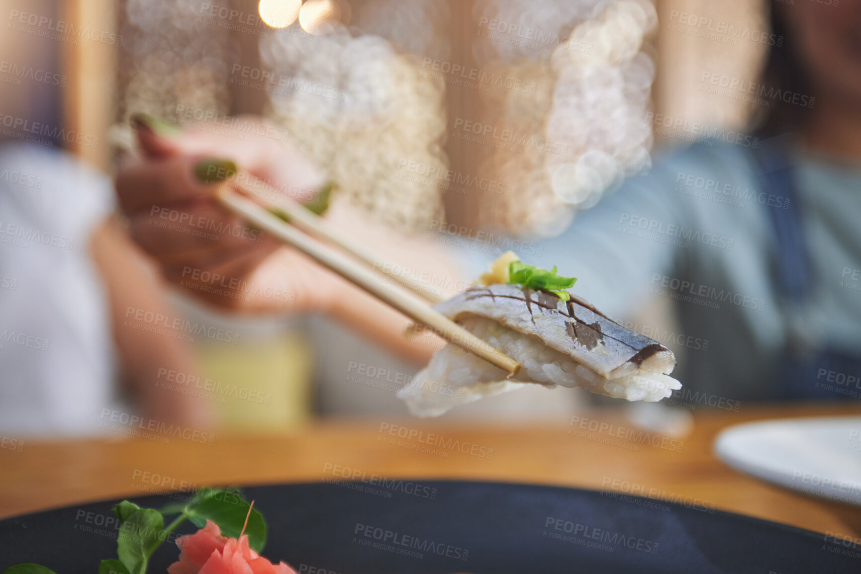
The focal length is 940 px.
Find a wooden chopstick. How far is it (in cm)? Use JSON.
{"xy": [338, 260], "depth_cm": 27.0}
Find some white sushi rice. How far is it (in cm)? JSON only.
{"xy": [534, 362], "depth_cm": 26.2}
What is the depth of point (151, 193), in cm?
36.0
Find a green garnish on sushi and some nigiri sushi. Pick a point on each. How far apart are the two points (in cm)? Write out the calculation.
Green garnish on sushi: pixel (540, 279), depth: about 26.1 cm
Nigiri sushi: pixel (537, 345), depth: about 26.4 cm
Difference across the image: about 1.9 cm
Depth difference = 26.4 - 26.1 = 0.3 cm
Straight-line distance = sqrt(difference across the image^2 + depth difference^2) = sqrt(1.9^2 + 0.3^2) = 1.9 cm
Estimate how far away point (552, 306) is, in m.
0.255
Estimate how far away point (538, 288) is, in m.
0.263
